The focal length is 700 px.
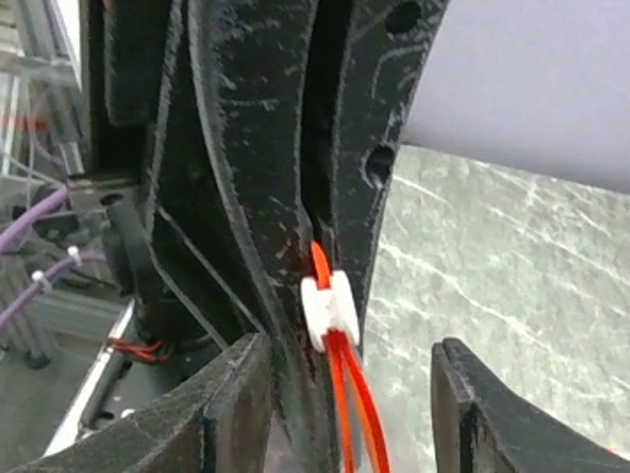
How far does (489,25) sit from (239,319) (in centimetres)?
49.6

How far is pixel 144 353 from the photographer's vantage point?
0.488 metres

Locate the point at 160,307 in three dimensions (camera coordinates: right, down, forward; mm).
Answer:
(-96, 44, 441)

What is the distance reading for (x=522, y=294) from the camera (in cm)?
55.8

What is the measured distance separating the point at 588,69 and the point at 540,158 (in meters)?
0.108

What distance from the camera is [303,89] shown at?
5.75 inches

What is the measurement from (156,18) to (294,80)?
2.7 centimetres

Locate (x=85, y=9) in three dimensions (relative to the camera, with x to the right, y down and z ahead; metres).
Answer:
(-0.046, -0.046, 0.147)

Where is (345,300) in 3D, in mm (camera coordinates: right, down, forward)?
(7, 14, 148)

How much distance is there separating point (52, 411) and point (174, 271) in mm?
1266

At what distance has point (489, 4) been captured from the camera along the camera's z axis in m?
0.587

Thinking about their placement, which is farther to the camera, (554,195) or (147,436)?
(554,195)

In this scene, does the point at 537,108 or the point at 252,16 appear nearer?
the point at 252,16

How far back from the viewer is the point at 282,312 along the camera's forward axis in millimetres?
154

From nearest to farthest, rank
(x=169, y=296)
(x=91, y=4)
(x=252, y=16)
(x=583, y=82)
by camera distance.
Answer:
(x=252, y=16) → (x=91, y=4) → (x=169, y=296) → (x=583, y=82)

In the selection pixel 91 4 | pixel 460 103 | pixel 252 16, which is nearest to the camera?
pixel 252 16

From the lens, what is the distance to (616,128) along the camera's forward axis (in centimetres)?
63.6

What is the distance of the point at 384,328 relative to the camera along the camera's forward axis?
0.530 meters

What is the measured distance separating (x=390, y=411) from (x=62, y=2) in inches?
12.94

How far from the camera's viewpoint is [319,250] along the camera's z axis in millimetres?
152

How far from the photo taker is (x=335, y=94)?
0.456ft

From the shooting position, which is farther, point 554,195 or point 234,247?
point 554,195

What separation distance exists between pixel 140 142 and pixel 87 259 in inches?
15.63
